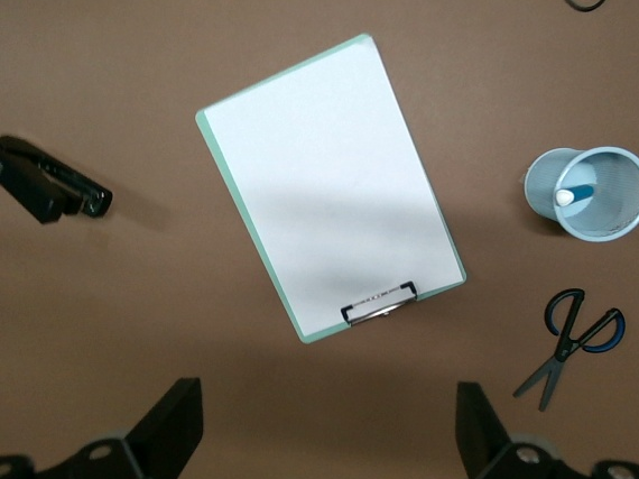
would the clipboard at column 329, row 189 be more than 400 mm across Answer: No.
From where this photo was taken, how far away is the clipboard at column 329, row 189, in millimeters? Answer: 512 mm.
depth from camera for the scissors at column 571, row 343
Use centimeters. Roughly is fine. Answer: 53 cm.
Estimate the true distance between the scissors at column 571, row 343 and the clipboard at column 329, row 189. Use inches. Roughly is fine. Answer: 14 in.
